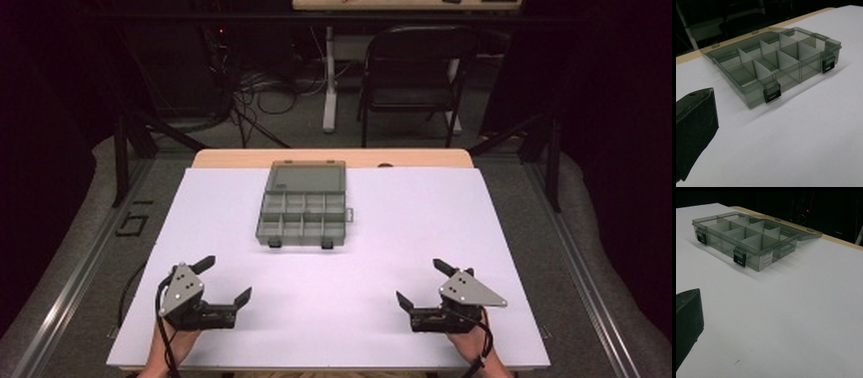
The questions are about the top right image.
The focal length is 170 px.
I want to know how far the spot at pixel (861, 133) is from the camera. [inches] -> about 7.4 in
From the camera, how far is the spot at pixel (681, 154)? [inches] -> about 2.6 in
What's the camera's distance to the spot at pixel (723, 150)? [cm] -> about 20.1 cm
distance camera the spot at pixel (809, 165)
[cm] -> about 17.0 cm
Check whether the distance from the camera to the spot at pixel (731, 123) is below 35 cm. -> yes
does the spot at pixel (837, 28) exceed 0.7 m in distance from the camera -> no
